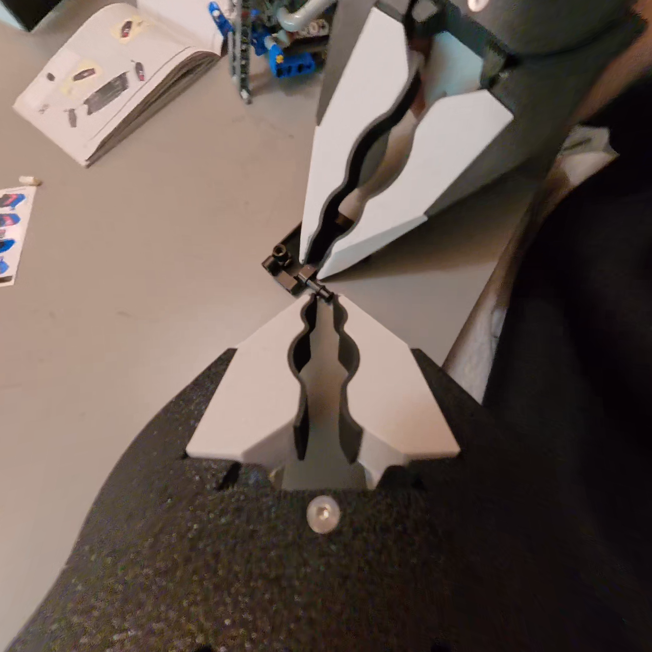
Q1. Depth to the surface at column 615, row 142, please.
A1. 6.8 inches

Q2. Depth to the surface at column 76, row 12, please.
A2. 9.9 inches

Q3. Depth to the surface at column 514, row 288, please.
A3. 6.1 inches

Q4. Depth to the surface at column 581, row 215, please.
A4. 6.1 inches

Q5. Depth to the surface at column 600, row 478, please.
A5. 4.4 inches

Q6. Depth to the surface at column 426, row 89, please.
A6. 4.9 inches

